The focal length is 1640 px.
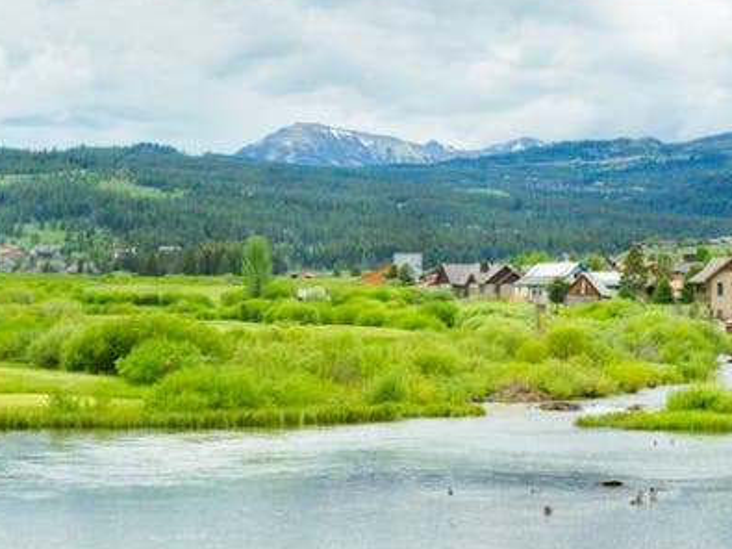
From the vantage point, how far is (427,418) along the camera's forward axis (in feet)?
200

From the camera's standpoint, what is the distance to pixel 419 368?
71.5 meters

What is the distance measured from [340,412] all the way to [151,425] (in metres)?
6.69

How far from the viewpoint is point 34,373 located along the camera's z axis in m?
77.0

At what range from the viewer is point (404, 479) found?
42388 mm

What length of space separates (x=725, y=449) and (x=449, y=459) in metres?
8.39

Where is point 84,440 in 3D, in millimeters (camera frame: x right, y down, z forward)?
(-8805, 5290, 53177)

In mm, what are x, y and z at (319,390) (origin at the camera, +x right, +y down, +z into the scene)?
(-1746, 4523, 64210)

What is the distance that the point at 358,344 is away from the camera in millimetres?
73879

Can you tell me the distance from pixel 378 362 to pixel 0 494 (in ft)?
101

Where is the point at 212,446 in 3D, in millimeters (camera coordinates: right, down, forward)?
(-4669, 5306, 51233)

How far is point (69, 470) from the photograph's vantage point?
1778 inches

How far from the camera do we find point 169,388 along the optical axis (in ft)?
206

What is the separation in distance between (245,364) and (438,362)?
9191mm

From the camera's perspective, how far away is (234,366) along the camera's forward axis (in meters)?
66.1

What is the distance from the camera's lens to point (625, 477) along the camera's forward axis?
41787 mm
